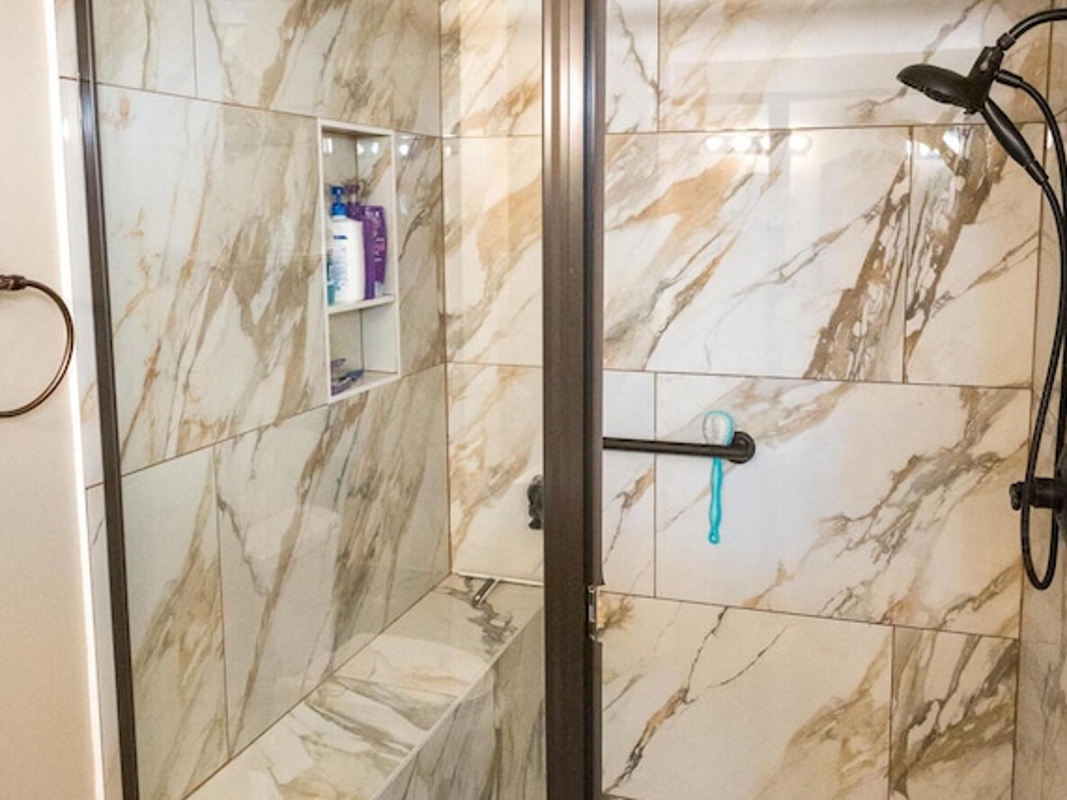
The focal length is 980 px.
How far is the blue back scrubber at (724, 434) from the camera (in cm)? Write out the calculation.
Edge pixels: (719, 410), (719, 544)
Physical size ~ 31.1 cm
Size in the image = 544 - 410 = 134 px
Distance from the camera = focal length * physical size / size in the image = 980 * 31.1 / 134 = 227.4 cm
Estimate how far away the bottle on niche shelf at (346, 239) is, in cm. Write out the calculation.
Edge pixels: (344, 188), (346, 307)
Physical size ~ 19.5 cm
Size in the image = sqrt((346 - 344)**2 + (307 - 188)**2) = 119 px
Distance from the camera = focal length * physical size / size in the image = 980 * 19.5 / 119 = 160.6 cm
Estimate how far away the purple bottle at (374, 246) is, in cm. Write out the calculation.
Edge pixels: (373, 205), (377, 297)
Physical size ~ 14.9 cm
Size in the image = sqrt((377 - 373)**2 + (297 - 205)**2) = 92 px
Distance from the camera = focal length * physical size / size in the image = 980 * 14.9 / 92 = 158.7 cm
